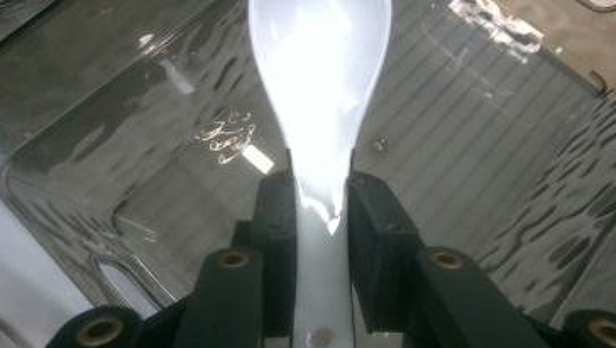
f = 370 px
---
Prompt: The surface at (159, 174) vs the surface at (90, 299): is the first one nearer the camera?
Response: No

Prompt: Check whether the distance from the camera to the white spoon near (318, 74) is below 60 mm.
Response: No

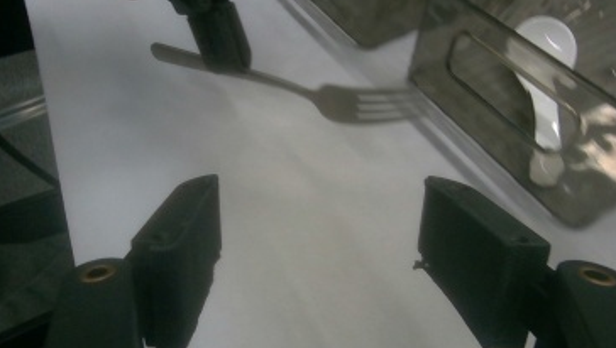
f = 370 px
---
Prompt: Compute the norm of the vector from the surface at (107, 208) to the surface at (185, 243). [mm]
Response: 178 mm

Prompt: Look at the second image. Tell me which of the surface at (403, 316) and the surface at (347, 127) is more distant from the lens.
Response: The surface at (347, 127)

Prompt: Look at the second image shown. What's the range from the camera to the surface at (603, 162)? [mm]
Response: 176 mm

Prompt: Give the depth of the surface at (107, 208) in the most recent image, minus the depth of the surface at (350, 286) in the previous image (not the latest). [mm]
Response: 128 mm

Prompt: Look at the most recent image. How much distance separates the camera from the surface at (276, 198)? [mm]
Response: 222 mm

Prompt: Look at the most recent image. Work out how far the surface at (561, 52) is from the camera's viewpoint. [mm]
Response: 265 mm

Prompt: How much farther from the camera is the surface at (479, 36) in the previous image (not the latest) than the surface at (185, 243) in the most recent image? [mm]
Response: 161 mm

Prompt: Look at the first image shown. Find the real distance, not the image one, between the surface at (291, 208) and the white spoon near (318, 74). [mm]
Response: 34 mm

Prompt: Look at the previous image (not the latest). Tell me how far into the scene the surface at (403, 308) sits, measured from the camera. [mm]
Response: 75 mm

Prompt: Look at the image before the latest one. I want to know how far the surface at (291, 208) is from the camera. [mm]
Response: 83 mm

